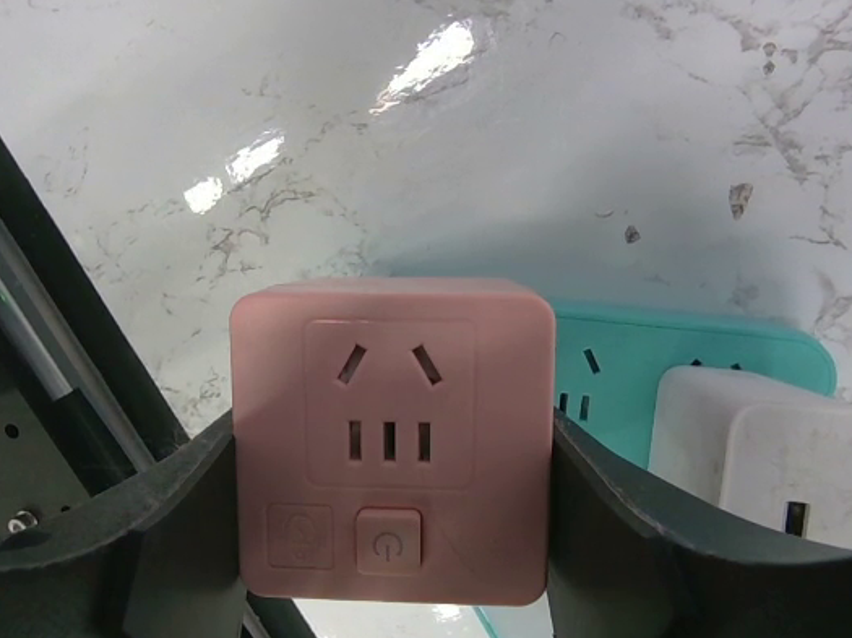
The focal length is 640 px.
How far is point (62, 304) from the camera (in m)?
0.253
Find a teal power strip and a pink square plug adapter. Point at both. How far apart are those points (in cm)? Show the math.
Teal power strip: at (614, 351), depth: about 18.5 cm
Pink square plug adapter: at (395, 396), depth: about 11.6 cm
Difference across the image: about 6.3 cm
Depth difference = 18.5 - 11.6 = 6.9 cm
Distance = sqrt(difference across the image^2 + depth difference^2) = sqrt(6.3^2 + 6.9^2) = 9.3 cm
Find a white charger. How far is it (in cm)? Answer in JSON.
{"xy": [791, 458], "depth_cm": 13.0}
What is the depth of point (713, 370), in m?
0.174
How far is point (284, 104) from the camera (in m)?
0.211
